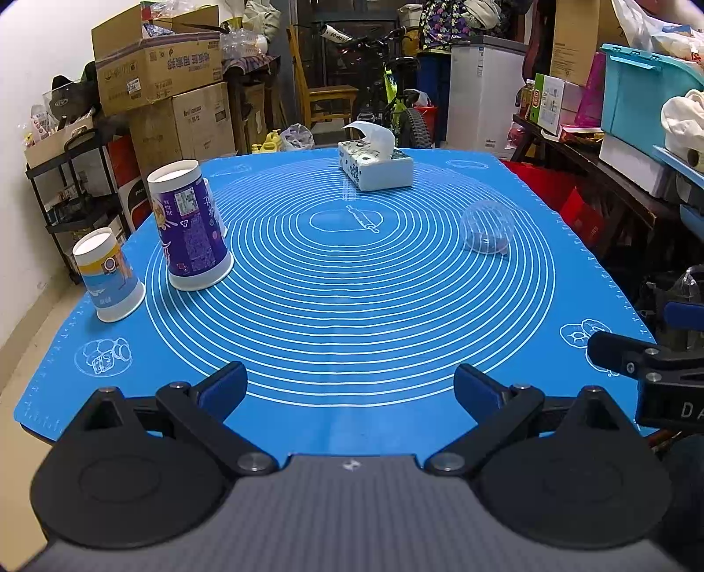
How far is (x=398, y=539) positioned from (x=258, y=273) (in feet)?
1.089

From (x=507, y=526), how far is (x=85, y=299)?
0.458m

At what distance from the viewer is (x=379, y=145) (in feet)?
1.605

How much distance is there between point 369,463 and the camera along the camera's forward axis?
0.059 metres

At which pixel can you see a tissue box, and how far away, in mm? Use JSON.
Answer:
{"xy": [376, 167], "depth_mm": 478}

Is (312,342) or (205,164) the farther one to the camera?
(205,164)

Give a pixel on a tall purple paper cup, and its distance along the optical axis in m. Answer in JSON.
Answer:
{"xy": [190, 226], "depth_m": 0.291}

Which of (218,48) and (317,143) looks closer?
(218,48)

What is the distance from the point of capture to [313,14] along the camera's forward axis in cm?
232.6

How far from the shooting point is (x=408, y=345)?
26.8cm

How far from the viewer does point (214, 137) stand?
1151 mm

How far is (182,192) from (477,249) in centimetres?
33.0

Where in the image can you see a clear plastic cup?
(487, 232)

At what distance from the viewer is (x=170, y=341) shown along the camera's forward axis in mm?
272

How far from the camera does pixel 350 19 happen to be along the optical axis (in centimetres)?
239.1

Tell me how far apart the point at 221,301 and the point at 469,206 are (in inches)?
14.57

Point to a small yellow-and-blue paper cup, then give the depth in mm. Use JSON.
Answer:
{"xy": [109, 277], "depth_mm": 268}

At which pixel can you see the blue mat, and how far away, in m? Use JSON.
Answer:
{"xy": [352, 308], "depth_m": 0.304}

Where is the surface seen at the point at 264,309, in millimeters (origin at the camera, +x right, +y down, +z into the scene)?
(-85, 21, 305)

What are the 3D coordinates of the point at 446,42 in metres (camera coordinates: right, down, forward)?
(0.604, -1.572, 1.619)

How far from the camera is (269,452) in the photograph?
197mm

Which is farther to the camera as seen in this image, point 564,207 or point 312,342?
point 564,207
